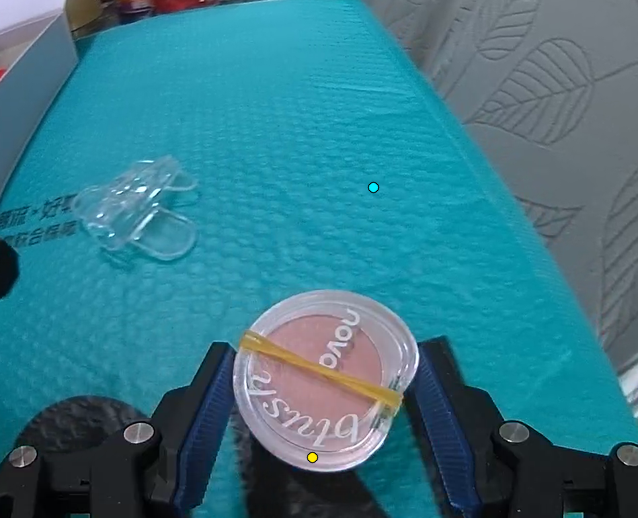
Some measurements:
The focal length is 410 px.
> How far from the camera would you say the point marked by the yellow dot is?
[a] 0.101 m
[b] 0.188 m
a
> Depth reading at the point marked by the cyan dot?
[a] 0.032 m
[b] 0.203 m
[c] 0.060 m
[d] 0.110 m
b
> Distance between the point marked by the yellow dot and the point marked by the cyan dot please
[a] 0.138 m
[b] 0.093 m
a
